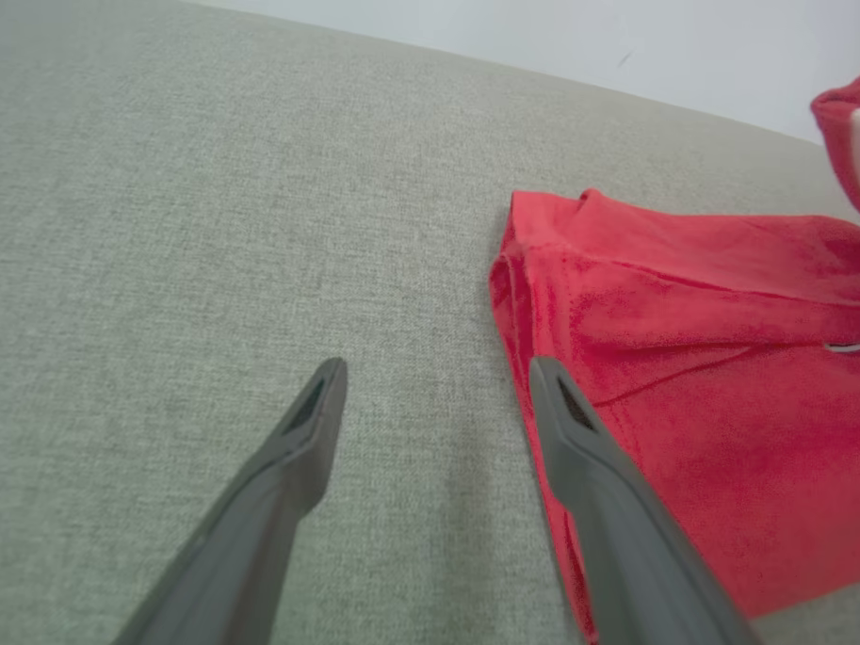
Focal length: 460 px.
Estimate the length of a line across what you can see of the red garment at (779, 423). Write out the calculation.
Real size ~ 14.7 cm
Endpoints: (726, 215), (823, 593)
Size in pixels = sqrt((823 - 726)**2 + (593 - 215)**2) = 390 px
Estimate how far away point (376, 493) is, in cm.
11.9
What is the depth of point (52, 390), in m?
0.12
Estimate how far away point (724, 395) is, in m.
0.15
